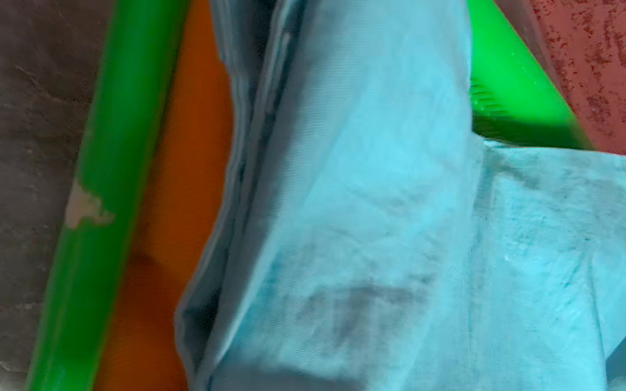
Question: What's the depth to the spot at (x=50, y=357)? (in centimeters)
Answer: ~8.9 cm

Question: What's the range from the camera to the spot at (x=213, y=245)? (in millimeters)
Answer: ~94 mm

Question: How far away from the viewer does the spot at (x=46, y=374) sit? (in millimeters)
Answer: ~89 mm

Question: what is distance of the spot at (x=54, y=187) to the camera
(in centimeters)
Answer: ~17.2 cm

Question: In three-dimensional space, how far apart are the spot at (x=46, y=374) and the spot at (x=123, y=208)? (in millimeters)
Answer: ~40 mm

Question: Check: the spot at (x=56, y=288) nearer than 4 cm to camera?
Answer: no

